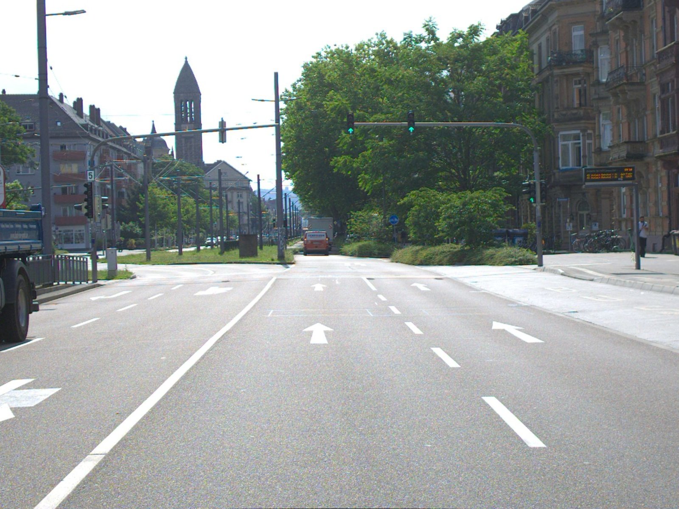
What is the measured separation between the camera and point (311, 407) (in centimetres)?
1269

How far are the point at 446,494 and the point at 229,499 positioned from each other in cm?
126

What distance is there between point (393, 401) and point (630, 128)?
215ft

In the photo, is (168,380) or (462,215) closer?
(168,380)

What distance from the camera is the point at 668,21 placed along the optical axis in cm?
6729

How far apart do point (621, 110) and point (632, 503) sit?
2844 inches

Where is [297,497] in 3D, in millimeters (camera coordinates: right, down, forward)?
(-243, 1400, 8437)

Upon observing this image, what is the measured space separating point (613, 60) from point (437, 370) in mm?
66542

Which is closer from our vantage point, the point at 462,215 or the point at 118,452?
the point at 118,452

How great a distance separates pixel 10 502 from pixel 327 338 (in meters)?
12.9

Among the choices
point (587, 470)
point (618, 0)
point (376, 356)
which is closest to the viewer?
point (587, 470)

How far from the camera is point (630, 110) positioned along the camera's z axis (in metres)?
76.0

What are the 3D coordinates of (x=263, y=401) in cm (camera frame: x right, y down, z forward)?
(-68, 131, 1307)

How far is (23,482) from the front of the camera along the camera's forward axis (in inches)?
359

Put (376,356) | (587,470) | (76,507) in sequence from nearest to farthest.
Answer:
1. (76,507)
2. (587,470)
3. (376,356)

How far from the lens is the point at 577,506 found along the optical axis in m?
8.14

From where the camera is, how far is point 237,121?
182 feet

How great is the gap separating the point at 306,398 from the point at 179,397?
3.85 feet

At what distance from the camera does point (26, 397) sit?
1416cm

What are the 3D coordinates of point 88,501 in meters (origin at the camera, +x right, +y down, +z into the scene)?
(-1.45, 1.42, 8.41)

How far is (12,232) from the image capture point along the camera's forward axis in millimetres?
22197

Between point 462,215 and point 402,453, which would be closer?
point 402,453

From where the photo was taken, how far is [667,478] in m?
9.10
